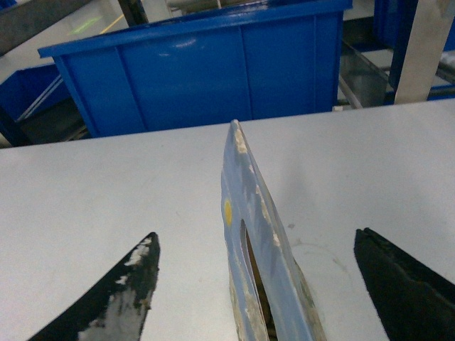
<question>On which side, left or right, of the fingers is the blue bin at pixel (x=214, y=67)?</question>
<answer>left</answer>
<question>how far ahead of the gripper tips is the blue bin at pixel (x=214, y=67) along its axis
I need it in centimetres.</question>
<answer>Roughly 37.6 cm ahead of the tips.</answer>
